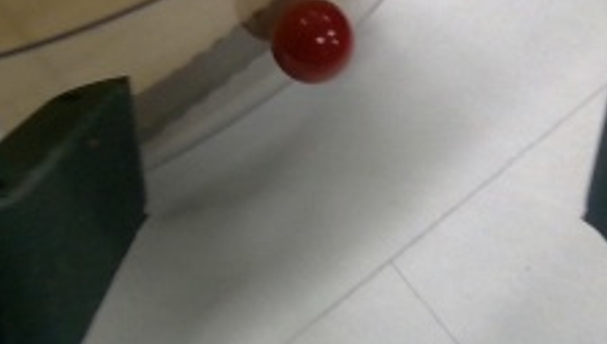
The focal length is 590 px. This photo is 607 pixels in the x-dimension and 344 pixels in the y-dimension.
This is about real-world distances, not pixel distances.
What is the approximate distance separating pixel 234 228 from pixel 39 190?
90 millimetres

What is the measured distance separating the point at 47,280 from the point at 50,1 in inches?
4.37

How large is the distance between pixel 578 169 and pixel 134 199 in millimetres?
139

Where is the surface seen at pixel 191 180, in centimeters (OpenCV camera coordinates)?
(-3.1, 0.2, 16.4)

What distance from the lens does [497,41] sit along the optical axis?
0.636ft

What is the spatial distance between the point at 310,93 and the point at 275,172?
0.092 feet

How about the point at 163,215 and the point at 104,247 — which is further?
the point at 163,215

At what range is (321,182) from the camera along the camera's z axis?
16.8 cm

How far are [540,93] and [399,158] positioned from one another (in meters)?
0.055

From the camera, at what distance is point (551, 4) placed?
0.665 feet

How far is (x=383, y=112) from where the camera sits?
0.179 meters

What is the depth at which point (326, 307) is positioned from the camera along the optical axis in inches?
6.07

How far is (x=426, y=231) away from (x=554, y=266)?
38 mm

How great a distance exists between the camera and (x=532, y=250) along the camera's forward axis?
16.7 centimetres

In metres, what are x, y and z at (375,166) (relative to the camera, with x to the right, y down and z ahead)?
(0.021, -0.002, 0.172)

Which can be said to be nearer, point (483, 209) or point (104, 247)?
point (104, 247)

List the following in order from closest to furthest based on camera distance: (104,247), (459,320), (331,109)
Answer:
1. (104,247)
2. (459,320)
3. (331,109)

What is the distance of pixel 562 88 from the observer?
18.9cm

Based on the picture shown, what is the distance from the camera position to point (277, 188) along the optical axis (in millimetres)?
166

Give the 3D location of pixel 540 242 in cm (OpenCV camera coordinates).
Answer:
(6.9, 2.0, 16.8)

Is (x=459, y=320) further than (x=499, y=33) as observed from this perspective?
No

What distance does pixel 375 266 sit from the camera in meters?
0.160

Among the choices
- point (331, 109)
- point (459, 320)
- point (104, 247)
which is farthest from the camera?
point (331, 109)
